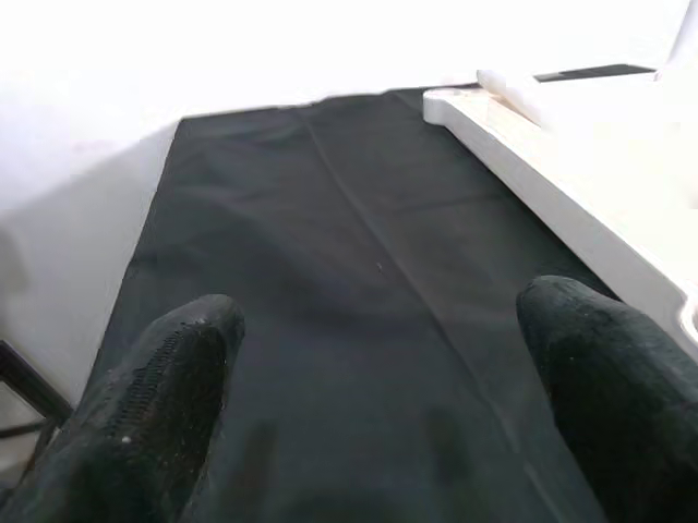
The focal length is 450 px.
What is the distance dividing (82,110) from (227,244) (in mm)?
427

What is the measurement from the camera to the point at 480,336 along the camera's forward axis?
249 millimetres

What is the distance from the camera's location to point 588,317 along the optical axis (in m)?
0.077

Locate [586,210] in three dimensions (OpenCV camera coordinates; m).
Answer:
(0.144, -0.032, 0.272)

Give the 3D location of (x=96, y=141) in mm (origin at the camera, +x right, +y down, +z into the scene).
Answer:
(-366, -172, 623)

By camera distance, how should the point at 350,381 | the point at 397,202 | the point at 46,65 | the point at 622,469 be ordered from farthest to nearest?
the point at 46,65 > the point at 397,202 > the point at 350,381 > the point at 622,469

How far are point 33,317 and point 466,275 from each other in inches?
31.29

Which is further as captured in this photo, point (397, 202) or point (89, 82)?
point (89, 82)

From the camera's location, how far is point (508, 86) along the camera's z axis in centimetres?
51.0

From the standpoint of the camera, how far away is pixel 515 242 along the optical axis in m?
0.321

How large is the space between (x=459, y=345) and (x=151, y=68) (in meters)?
0.572

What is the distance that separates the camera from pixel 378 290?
0.934 ft

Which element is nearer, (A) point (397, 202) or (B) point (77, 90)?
(A) point (397, 202)

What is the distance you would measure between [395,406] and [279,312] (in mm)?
94

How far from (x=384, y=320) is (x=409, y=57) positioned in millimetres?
556

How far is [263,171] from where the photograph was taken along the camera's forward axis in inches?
17.40

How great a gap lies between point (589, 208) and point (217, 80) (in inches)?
21.11

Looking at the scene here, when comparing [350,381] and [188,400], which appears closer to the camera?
[188,400]

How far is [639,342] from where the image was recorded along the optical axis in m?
0.067

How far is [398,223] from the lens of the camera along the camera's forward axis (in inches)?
13.79

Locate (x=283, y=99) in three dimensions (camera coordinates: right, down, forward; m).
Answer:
(-0.107, -0.245, 0.665)

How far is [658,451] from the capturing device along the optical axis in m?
0.059

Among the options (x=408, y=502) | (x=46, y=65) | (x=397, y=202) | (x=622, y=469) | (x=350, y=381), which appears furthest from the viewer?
(x=46, y=65)
